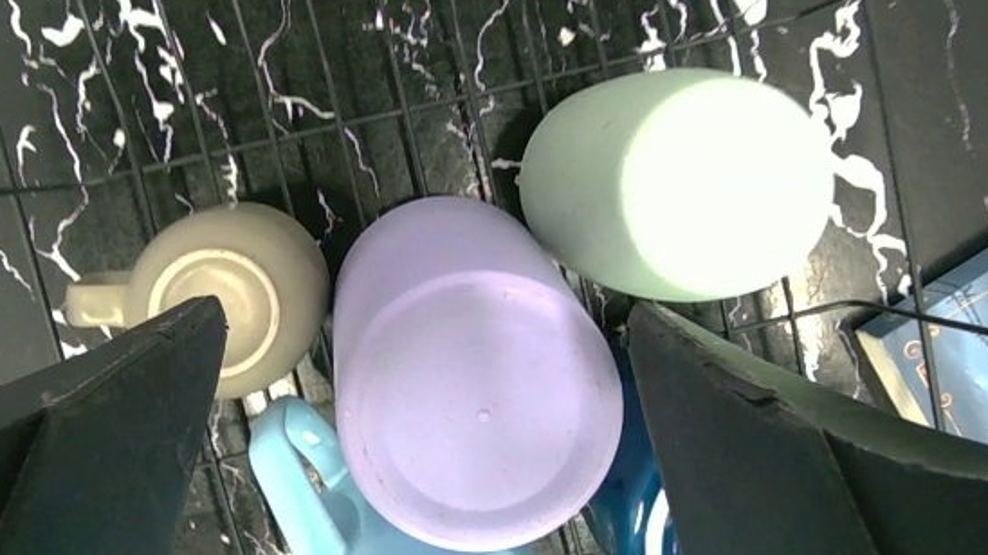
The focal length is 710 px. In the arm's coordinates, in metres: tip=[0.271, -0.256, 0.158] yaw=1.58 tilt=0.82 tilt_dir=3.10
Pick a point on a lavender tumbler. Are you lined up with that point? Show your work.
Lavender tumbler: pixel (471, 372)
Spot straight below the gripper: (428, 317)
Offset right in the image: about 0.009 m
Offset up in the image: about -0.010 m
Image right, in the arm's axes = (cos(yaw), sin(yaw)) = (cos(1.58), sin(1.58)) = (-0.009, 1.000)
Image up, in the arm's axes = (-sin(yaw), cos(yaw)) = (-1.000, -0.009)
Move = offset right * image right + offset up * image up = 0.009 * (-0.009, 1.000) + (-0.010) * (-1.000, -0.009) = (0.010, 0.009) m
Goal = tip + move = (0.271, -0.256) + (0.010, 0.009) = (0.281, -0.247) m
Distance to move = sqrt(0.010^2 + 0.009^2) = 0.013 m
Lined up (within 0.02 m)? 0.013 < 0.02, so yes
